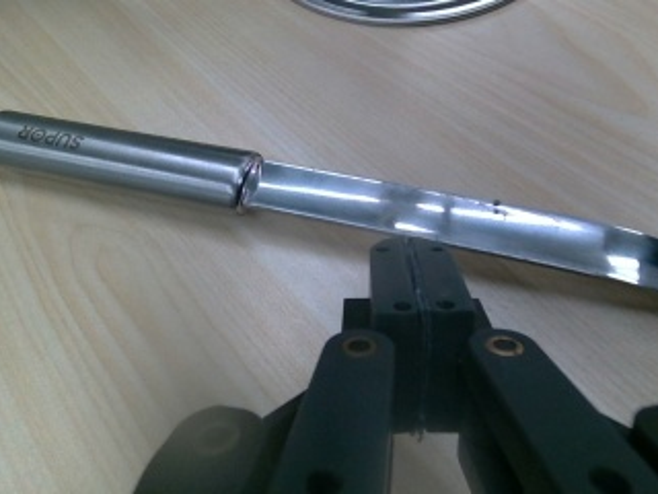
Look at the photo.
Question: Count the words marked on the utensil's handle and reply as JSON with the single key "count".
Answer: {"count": 1}

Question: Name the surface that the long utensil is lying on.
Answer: A light wood-grain surface

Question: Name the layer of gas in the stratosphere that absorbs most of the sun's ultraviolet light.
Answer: The ozone layer

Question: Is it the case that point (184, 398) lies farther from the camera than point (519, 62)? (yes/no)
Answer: No.

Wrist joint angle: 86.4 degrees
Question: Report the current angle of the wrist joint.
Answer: The wrist joint is at 86.4 degrees.

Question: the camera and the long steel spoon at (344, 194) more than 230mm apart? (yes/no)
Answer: No.

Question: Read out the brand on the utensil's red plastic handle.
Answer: The handle is silver metal rather than red plastic, and the brand on it is SUPOR.

